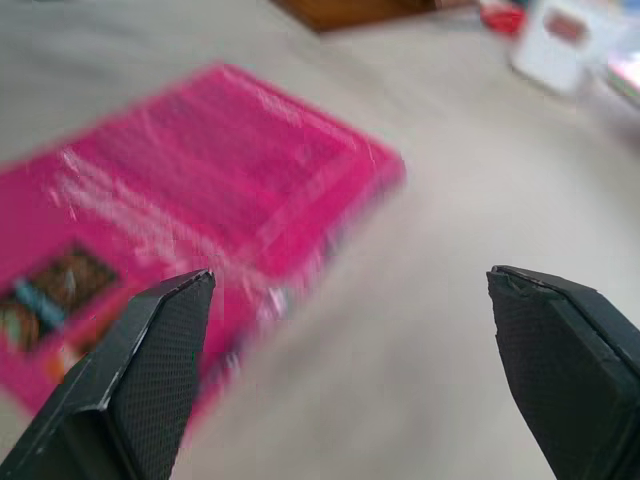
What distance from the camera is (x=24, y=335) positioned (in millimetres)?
143

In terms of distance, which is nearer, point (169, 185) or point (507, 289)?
point (507, 289)

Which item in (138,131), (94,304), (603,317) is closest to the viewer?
(603,317)

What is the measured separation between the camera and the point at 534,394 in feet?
0.253

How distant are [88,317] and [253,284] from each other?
6.4 centimetres

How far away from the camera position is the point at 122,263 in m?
0.165

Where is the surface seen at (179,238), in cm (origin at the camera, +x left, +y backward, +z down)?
(6.1, -17.8, -0.1)

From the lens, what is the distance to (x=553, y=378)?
0.233ft

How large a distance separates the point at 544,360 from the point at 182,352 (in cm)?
7.1

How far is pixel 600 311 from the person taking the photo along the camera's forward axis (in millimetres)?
69

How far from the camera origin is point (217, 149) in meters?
0.220

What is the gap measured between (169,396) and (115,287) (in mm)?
101

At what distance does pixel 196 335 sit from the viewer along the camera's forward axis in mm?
90

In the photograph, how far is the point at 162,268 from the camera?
167 mm

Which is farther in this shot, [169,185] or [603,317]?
[169,185]

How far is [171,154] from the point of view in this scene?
0.694ft

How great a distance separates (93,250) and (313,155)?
0.408 ft

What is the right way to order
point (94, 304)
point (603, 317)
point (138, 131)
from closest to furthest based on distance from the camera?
1. point (603, 317)
2. point (94, 304)
3. point (138, 131)

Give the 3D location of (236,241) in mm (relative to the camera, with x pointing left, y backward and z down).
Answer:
(36, -181, 1)

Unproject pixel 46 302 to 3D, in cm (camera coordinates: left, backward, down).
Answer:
(10.3, -15.1, 2.4)

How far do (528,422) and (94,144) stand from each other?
22.3 cm

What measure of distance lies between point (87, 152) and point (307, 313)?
141 millimetres
